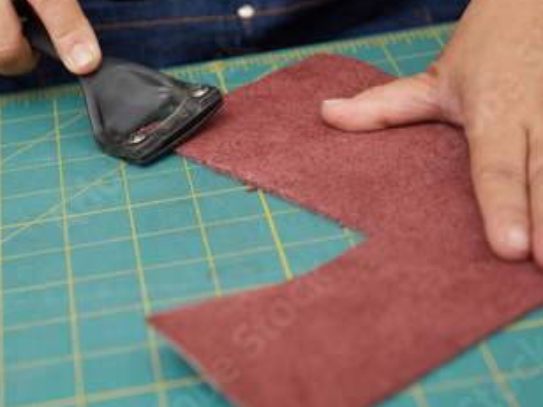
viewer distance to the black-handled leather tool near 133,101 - 34.9 cm
